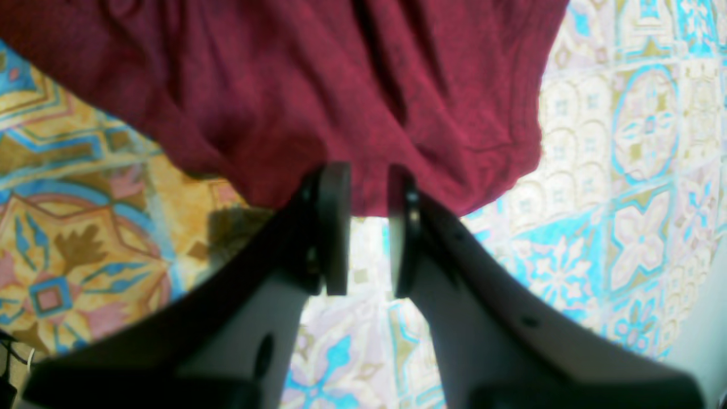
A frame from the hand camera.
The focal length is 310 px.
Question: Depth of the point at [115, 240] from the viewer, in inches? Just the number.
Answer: 4.8

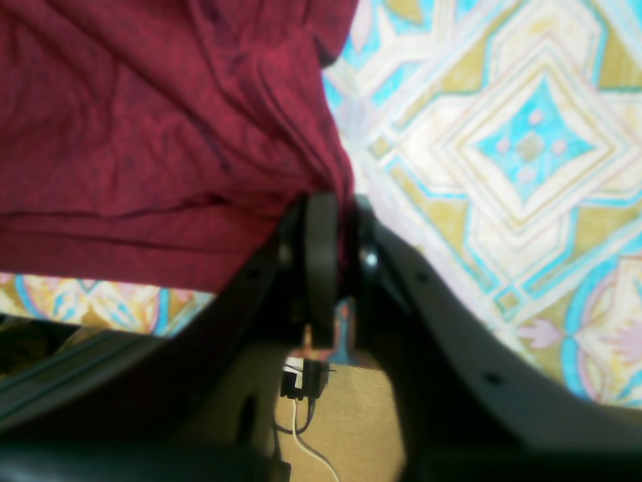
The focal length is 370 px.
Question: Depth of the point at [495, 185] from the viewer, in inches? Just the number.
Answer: 5.0

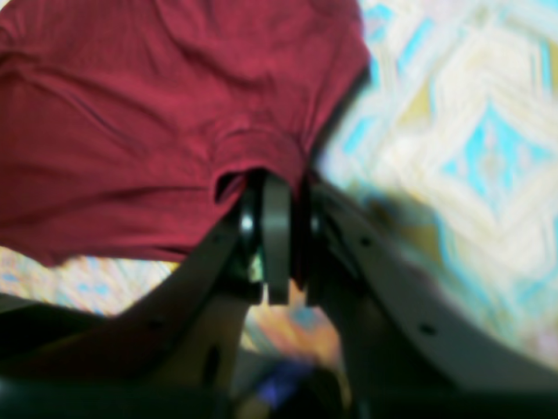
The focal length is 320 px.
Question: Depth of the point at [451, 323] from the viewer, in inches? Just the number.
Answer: 2.2

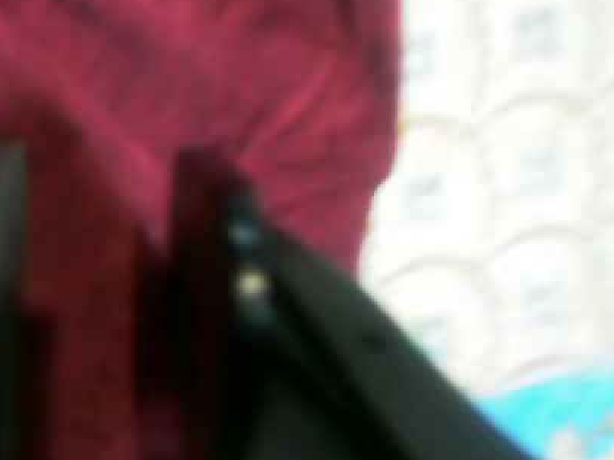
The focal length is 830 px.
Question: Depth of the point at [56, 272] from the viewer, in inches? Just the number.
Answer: 5.0

